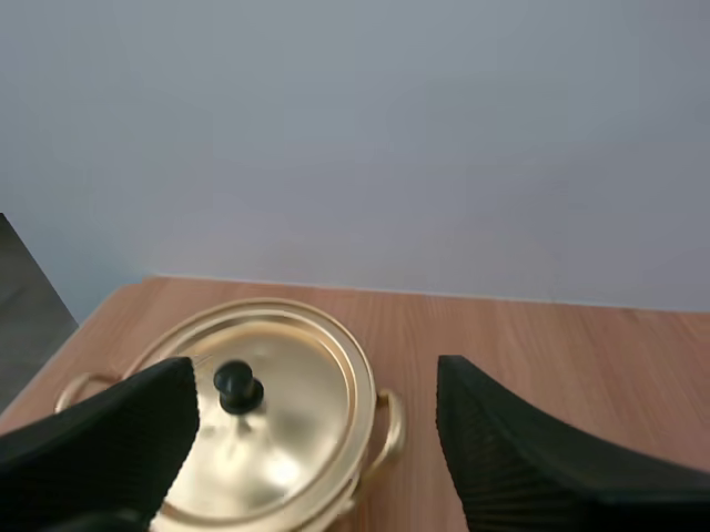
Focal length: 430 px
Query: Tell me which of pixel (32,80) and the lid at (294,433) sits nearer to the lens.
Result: the lid at (294,433)
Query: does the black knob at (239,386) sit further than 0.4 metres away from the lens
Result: no
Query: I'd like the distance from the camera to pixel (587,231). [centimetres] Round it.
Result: 39 centimetres
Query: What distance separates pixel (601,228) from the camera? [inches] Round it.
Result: 15 inches
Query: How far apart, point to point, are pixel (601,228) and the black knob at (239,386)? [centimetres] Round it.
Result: 34 centimetres
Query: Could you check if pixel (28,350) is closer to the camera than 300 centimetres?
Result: yes
